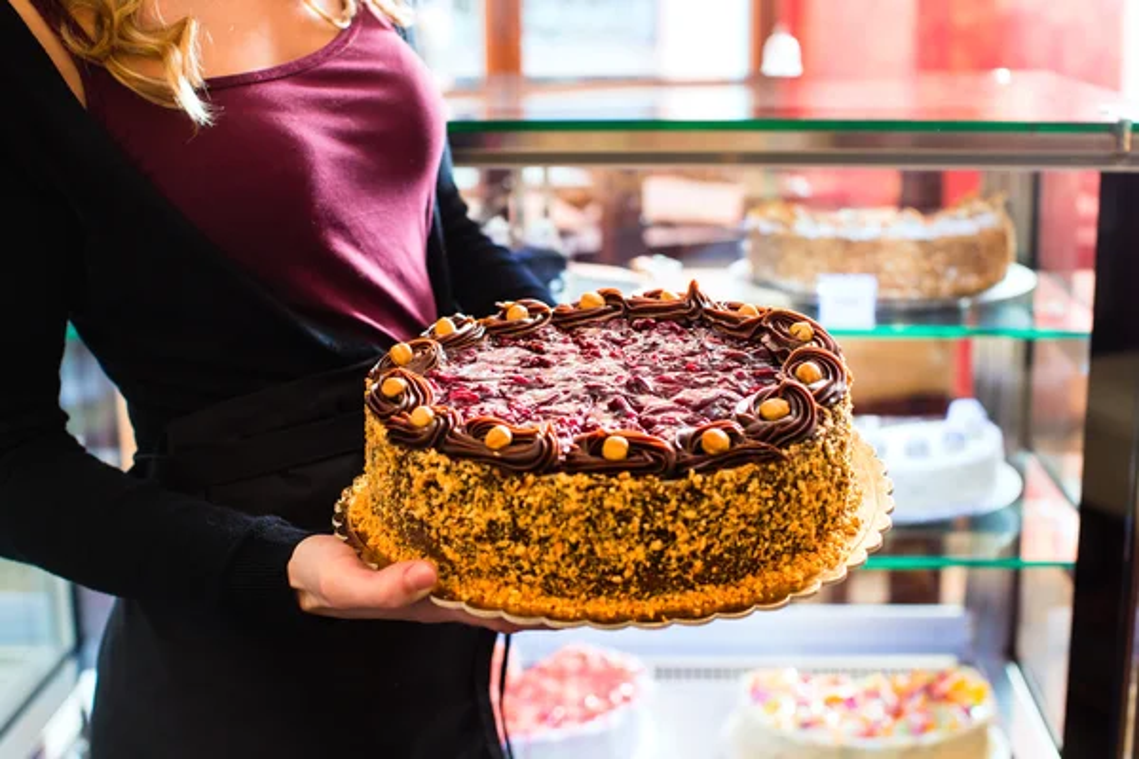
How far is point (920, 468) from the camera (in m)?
2.492
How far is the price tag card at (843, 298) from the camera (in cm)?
239.8
